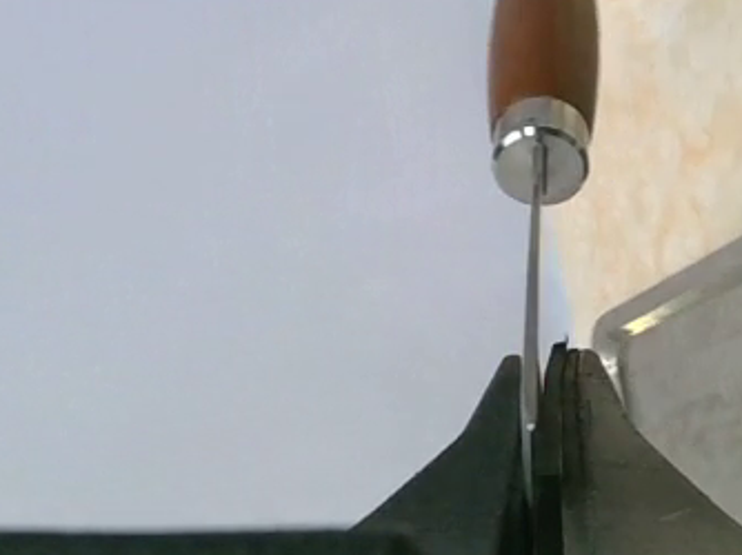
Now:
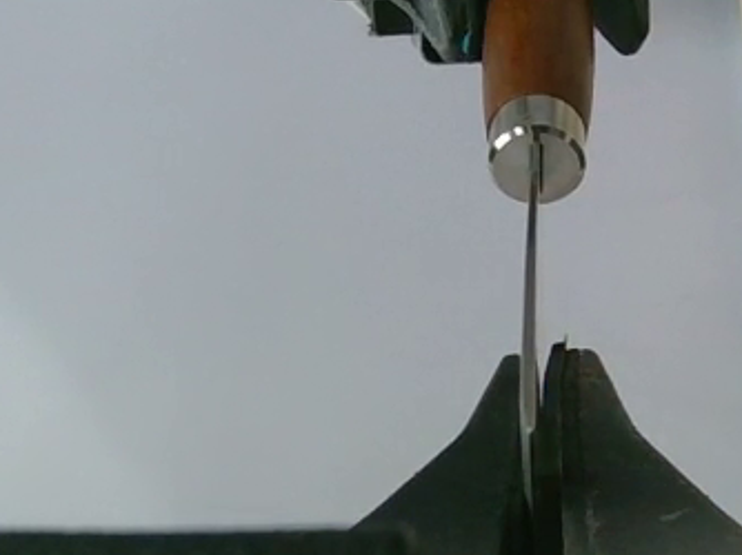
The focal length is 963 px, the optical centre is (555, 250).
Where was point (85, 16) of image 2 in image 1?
out of view
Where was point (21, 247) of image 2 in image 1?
out of view
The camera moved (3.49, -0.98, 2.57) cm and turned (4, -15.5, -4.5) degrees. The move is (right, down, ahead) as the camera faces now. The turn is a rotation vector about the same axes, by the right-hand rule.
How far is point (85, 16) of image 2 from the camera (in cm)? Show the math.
In image 1: out of view, so can't triangulate
Estimated depth ≈ 77.6 cm
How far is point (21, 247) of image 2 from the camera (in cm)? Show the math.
In image 1: out of view, so can't triangulate
Estimated depth ≈ 69.0 cm
